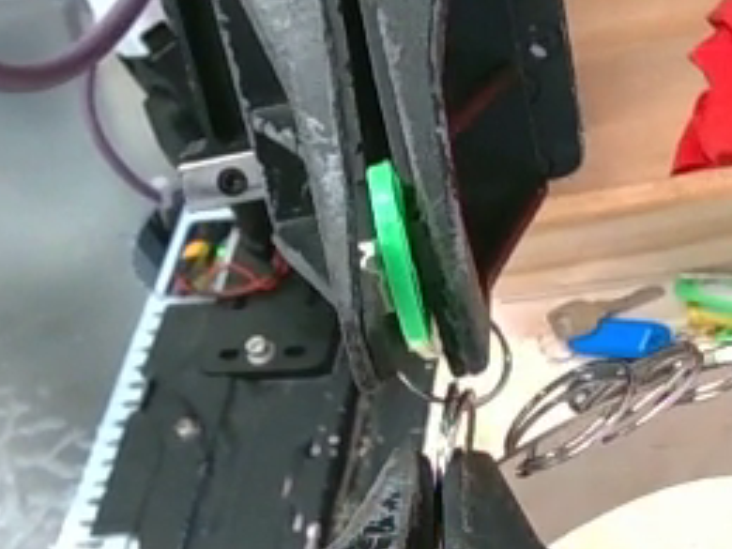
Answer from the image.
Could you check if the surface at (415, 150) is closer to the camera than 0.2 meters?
yes
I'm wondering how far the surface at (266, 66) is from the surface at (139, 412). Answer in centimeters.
approx. 37.6 centimeters
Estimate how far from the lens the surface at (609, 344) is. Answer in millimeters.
approx. 475 millimeters
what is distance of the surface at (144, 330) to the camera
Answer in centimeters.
approx. 58.5 centimeters
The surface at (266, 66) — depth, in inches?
approx. 7.9 inches
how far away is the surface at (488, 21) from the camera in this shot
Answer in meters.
approx. 0.198 meters
